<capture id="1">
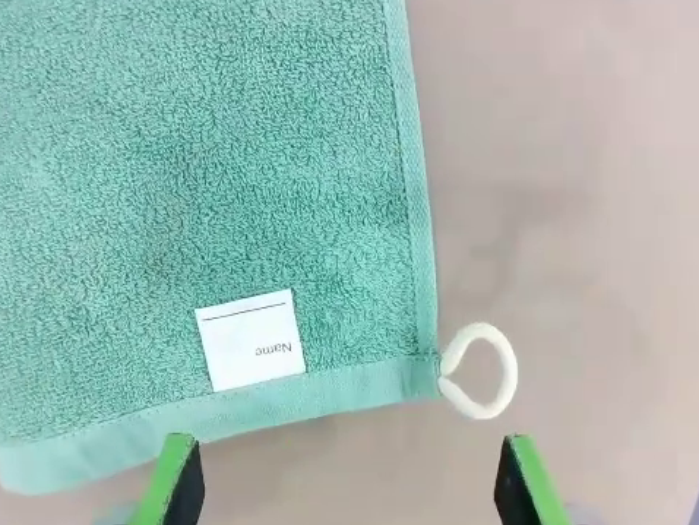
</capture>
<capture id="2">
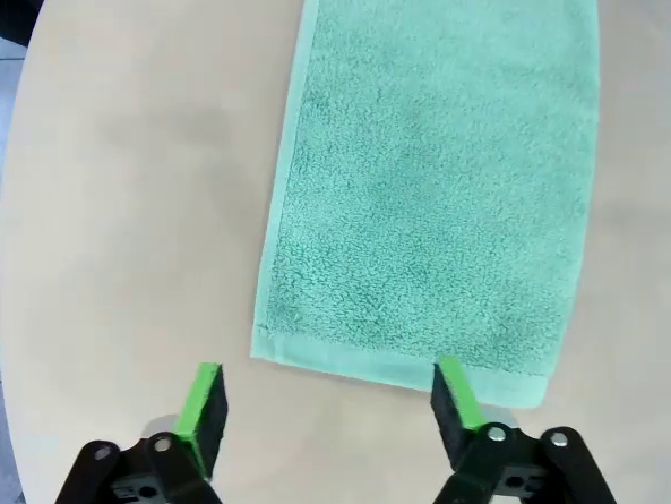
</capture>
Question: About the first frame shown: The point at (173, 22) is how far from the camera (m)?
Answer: 0.149 meters

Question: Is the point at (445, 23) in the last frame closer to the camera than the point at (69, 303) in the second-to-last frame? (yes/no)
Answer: no

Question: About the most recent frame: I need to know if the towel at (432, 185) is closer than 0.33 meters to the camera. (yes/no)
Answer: yes

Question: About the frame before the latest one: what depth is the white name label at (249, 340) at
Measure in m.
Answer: 0.176 meters

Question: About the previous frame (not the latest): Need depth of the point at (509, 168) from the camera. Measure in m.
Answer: 0.185 meters

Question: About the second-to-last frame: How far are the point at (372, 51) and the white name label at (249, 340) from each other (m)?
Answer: 0.104 meters

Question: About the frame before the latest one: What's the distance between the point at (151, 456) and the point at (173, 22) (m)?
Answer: 0.151 meters

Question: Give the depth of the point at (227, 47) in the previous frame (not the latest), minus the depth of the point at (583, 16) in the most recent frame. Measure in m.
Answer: -0.035 meters

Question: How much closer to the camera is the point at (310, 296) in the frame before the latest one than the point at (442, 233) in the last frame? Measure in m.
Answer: 0.032 meters

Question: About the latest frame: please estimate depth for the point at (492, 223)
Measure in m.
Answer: 0.208 meters

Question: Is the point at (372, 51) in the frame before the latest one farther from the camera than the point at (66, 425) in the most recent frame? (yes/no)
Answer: no

